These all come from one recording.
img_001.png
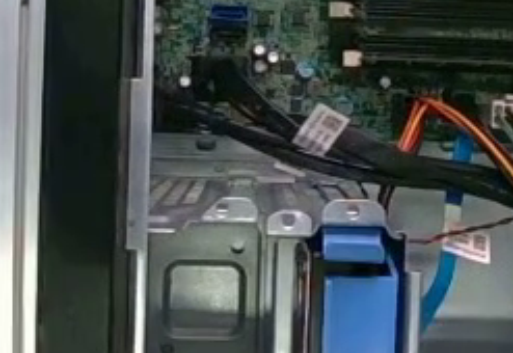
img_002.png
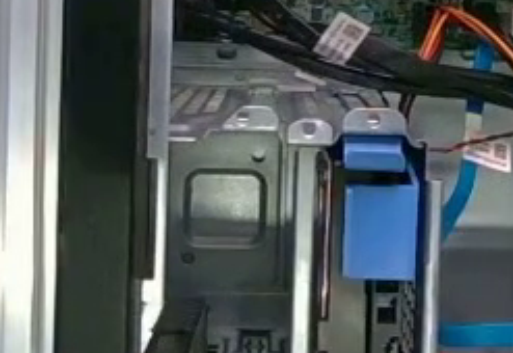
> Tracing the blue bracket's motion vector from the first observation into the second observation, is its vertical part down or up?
up
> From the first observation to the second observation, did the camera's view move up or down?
down
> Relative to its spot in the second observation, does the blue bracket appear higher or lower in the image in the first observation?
lower
